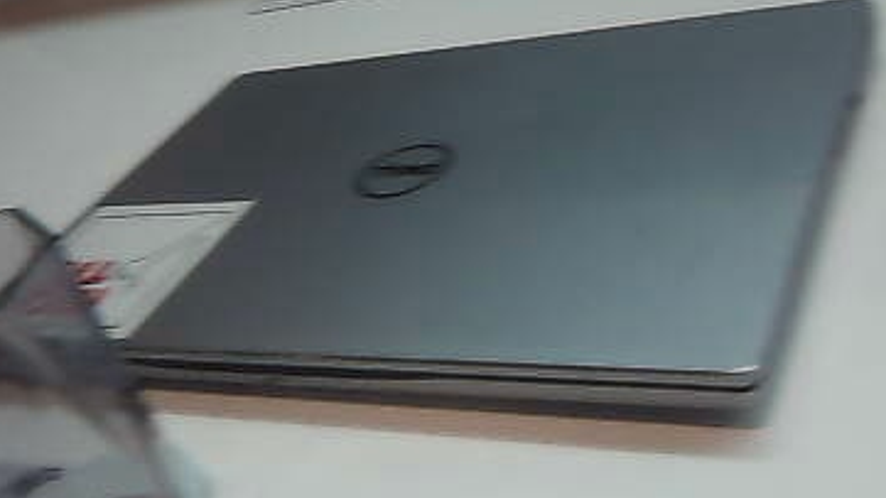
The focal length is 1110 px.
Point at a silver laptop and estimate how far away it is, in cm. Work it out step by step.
Location: (558, 222)
Endpoints: (179, 285), (821, 205)
Size in pixels = √((821 − 179)² + (285 − 205)²) = 647 px
Actual size ≈ 22.9 cm
Depth = focal length × actual size ÷ size in pixels = 1110 × 22.9 ÷ 647 = 39.3 cm
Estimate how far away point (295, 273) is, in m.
0.400
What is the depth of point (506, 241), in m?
0.371
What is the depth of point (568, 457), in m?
0.309
